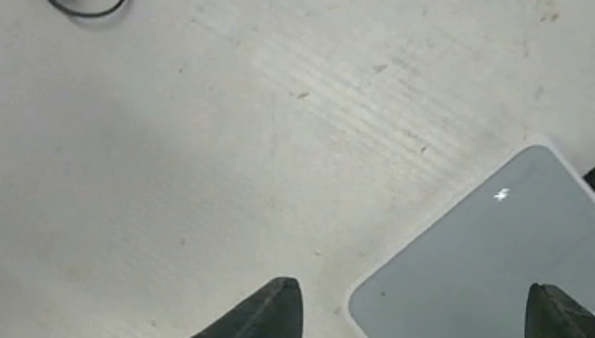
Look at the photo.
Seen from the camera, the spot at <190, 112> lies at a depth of 31.0cm.
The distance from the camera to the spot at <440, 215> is 26.7cm.
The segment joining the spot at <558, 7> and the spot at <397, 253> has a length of 12.3cm.
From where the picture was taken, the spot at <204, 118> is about 30.8cm away.
